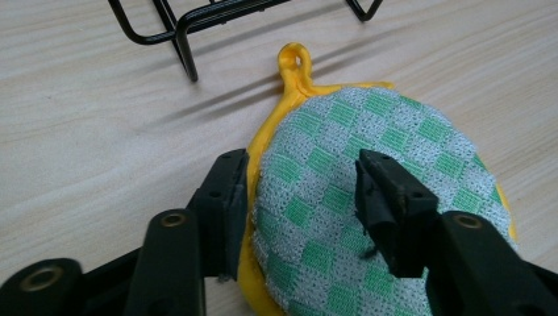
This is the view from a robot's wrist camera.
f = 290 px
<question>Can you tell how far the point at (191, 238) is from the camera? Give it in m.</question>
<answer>Maybe 0.062 m.</answer>
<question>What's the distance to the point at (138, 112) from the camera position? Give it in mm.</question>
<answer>136 mm.</answer>
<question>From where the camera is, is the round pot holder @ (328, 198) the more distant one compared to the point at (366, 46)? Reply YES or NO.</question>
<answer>NO.</answer>
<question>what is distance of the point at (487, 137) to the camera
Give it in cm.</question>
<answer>Roughly 16.0 cm.</answer>
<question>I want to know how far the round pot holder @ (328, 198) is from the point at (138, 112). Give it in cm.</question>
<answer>Around 9.8 cm.</answer>
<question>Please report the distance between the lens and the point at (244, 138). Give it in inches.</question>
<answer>Its depth is about 5.5 in.</answer>
